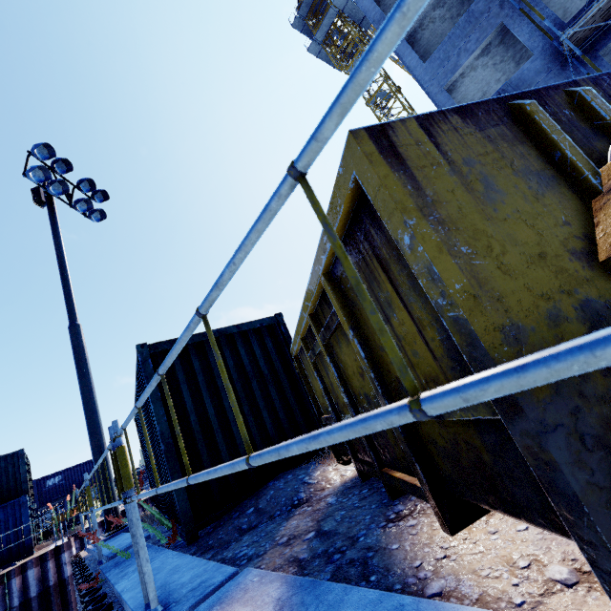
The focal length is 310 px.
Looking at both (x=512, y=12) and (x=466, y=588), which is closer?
(x=466, y=588)

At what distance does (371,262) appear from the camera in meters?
1.46

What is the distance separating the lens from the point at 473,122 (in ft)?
4.02

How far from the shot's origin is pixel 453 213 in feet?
3.42

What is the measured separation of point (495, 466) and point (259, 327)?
182 inches

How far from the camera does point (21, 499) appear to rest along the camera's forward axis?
14.5 metres

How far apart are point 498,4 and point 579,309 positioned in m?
18.9

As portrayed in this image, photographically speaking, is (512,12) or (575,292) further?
(512,12)

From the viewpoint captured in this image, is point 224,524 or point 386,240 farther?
point 224,524

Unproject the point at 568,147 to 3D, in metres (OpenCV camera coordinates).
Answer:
(1.00, -0.60, 1.16)

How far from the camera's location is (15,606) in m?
11.5

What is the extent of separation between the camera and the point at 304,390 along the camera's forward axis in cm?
530

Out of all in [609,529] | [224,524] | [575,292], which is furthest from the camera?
[224,524]

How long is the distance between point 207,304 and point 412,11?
0.83 metres

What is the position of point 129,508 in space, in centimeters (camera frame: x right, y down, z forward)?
(-145, 167, 252)

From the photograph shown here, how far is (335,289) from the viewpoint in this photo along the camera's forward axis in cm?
198

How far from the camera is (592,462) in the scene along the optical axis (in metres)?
0.79

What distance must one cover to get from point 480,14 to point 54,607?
30.2m

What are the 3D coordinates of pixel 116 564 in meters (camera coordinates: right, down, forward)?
(-2.63, 3.61, 4.25)

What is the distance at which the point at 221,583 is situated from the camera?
2186mm

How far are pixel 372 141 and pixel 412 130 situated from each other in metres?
0.18

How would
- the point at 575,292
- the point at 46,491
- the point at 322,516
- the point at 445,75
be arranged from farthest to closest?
the point at 46,491, the point at 445,75, the point at 322,516, the point at 575,292

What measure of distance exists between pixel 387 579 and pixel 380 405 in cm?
86
